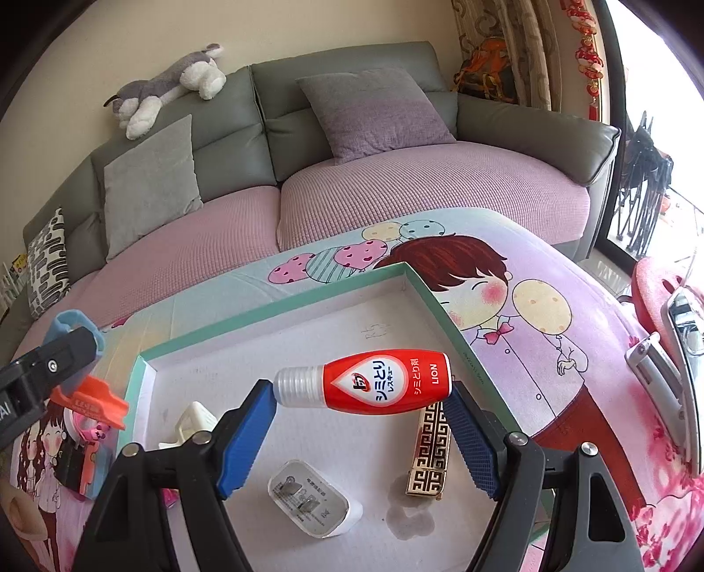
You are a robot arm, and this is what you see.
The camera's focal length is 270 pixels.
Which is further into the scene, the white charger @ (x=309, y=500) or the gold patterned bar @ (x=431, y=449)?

the gold patterned bar

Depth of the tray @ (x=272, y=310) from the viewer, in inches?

about 9.0 inches

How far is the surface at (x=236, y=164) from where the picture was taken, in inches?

about 28.9 inches

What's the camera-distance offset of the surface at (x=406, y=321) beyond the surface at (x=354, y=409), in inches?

about 4.7 inches

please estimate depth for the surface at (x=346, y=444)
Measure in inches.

about 6.3 inches

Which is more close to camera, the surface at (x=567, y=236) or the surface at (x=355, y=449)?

the surface at (x=355, y=449)

